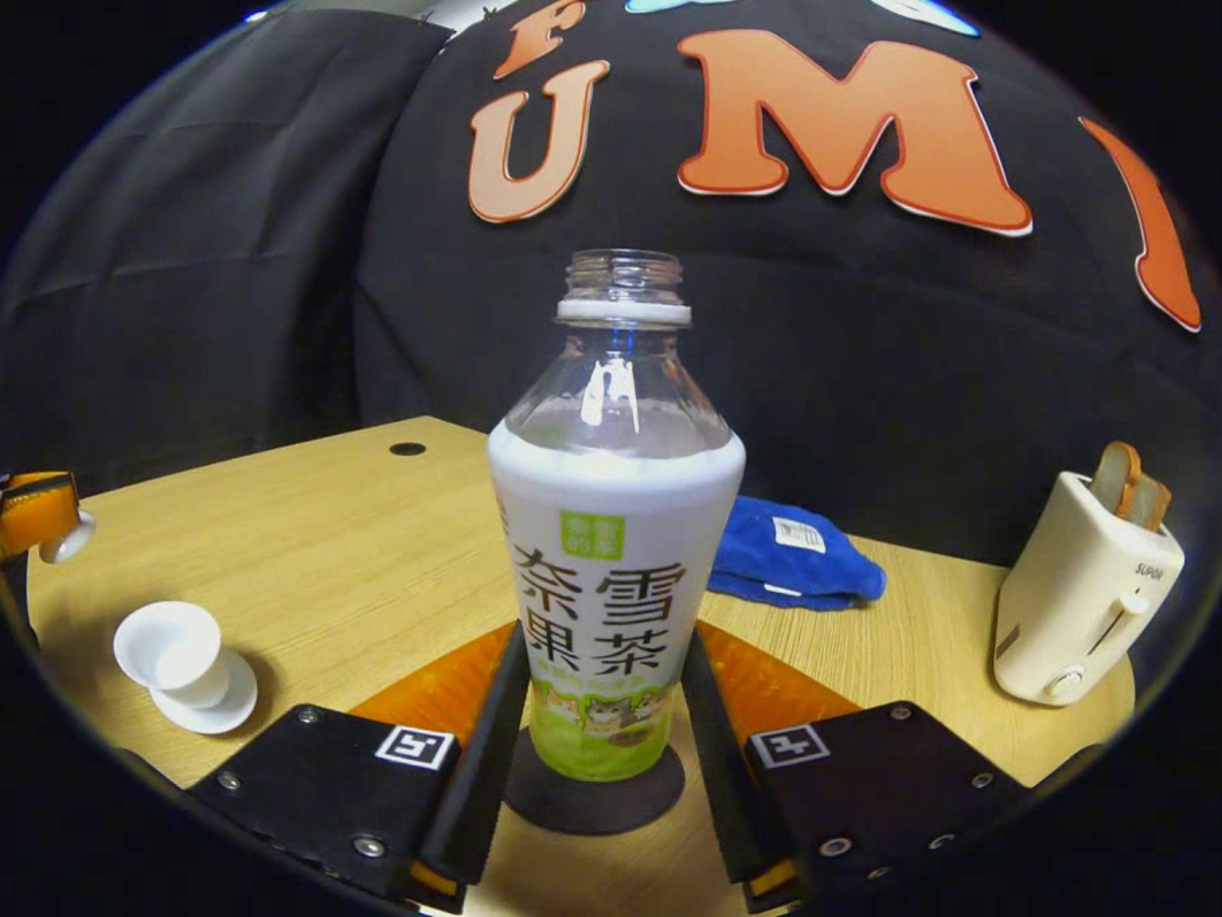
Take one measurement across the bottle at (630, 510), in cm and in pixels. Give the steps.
Physical size ≈ 4.7 cm
Endpoints: (505, 530), (736, 495)
Size in pixels = √((736 − 505)² + (530 − 495)²) = 234 px
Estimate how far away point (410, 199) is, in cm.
57.8
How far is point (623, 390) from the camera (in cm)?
8.2
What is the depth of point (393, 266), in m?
0.65
